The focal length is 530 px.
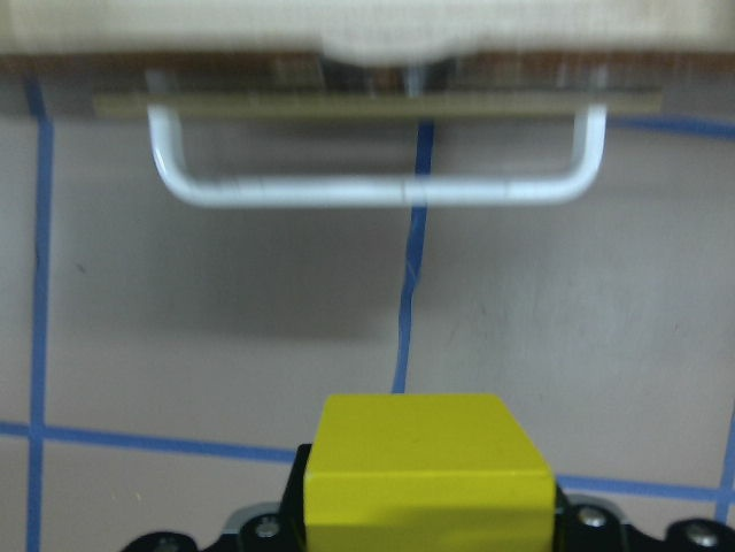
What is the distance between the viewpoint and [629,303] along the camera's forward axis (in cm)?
37.6

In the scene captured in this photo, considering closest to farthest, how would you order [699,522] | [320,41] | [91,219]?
[699,522]
[320,41]
[91,219]

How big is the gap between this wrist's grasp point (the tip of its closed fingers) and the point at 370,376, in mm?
222

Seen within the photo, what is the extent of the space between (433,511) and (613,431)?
33.2 cm

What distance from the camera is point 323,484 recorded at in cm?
10.7

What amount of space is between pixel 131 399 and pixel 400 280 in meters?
0.21

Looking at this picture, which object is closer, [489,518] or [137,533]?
[489,518]

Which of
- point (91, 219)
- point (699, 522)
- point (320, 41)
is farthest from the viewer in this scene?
point (91, 219)

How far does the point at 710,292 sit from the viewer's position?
37.5 centimetres

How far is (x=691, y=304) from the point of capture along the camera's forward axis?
37.6 centimetres

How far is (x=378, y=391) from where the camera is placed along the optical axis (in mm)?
383

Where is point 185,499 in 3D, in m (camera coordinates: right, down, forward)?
(-0.137, 0.164, 0.387)

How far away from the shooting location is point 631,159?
1.197ft

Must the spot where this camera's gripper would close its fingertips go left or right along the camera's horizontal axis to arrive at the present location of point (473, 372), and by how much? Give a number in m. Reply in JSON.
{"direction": "right", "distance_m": 0.061}

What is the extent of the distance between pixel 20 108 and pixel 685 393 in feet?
1.66

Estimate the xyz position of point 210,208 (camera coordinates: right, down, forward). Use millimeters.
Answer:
(-112, -46, 367)

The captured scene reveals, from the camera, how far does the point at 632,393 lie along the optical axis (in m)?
0.38

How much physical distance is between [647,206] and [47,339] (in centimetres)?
43.0

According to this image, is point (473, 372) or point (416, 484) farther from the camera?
point (473, 372)

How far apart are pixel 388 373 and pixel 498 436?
26.1 centimetres

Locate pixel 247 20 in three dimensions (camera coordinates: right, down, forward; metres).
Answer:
(-0.055, -0.111, 0.232)

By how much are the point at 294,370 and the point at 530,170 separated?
0.22 m

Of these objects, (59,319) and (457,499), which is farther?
(59,319)

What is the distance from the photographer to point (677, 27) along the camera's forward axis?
0.23 meters

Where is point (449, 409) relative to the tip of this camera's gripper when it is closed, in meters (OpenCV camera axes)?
(0.008, -0.024, -0.024)

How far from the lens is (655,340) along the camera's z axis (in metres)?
0.38

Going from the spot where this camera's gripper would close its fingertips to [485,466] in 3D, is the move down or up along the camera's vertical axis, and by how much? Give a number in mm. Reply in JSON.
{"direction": "up", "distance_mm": 19}
